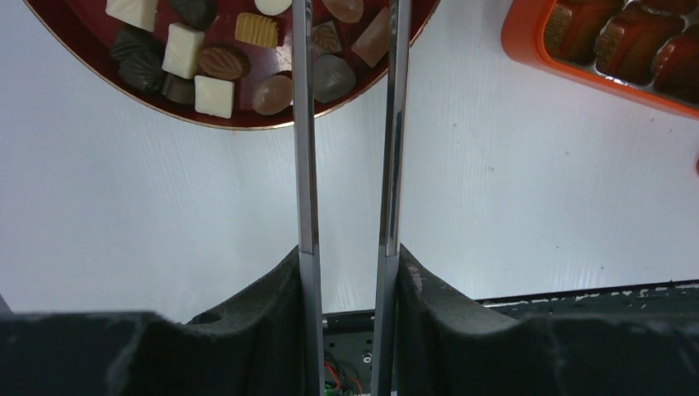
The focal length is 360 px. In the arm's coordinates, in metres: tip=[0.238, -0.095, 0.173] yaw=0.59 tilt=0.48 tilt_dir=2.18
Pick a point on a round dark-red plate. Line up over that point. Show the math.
Round dark-red plate: at (83, 28)
Going straight down, the gripper lands at: (354, 145)
Error right in the picture: about -0.194 m
Error up in the picture: about 0.093 m
Picture right, in the arm's axes = (cos(yaw), sin(yaw)) = (cos(0.59), sin(0.59)) = (0.831, 0.556)
Picture up, in the arm's axes = (-sin(yaw), cos(yaw)) = (-0.556, 0.831)
Move = error right * picture right + error up * picture up = -0.194 * (0.831, 0.556) + 0.093 * (-0.556, 0.831) = (-0.213, -0.031) m
Target = tip + move = (0.238, -0.095) + (-0.213, -0.031) = (0.025, -0.126) m
Distance to move = sqrt((-0.213)^2 + (-0.031)^2) = 0.215 m
Already lined up (within 0.02 m)? 0.215 >= 0.02, so no
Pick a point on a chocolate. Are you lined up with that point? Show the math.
Chocolate: at (333, 74)
Going straight down, the gripper lands at: (354, 145)
Error right in the picture: about -0.015 m
Error up in the picture: about 0.059 m
Picture right, in the arm's axes = (cos(yaw), sin(yaw)) = (cos(0.59), sin(0.59)) = (0.831, 0.556)
Picture up, in the arm's axes = (-sin(yaw), cos(yaw)) = (-0.556, 0.831)
Move = error right * picture right + error up * picture up = -0.015 * (0.831, 0.556) + 0.059 * (-0.556, 0.831) = (-0.045, 0.041) m
Target = tip + move = (0.238, -0.095) + (-0.045, 0.041) = (0.193, -0.054) m
Distance to move = sqrt((-0.045)^2 + 0.041^2) = 0.061 m
Lined up (within 0.02 m)? 0.061 >= 0.02, so no
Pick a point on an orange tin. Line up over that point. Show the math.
Orange tin: at (530, 30)
Going straight down, the gripper lands at: (354, 145)
Error right in the picture: about 0.111 m
Error up in the picture: about 0.085 m
Picture right, in the arm's axes = (cos(yaw), sin(yaw)) = (cos(0.59), sin(0.59)) = (0.831, 0.556)
Picture up, in the arm's axes = (-sin(yaw), cos(yaw)) = (-0.556, 0.831)
Move = error right * picture right + error up * picture up = 0.111 * (0.831, 0.556) + 0.085 * (-0.556, 0.831) = (0.045, 0.132) m
Target = tip + move = (0.238, -0.095) + (0.045, 0.132) = (0.283, 0.037) m
Distance to move = sqrt(0.045^2 + 0.132^2) = 0.139 m
Already lined up (within 0.02 m)? 0.139 >= 0.02, so no
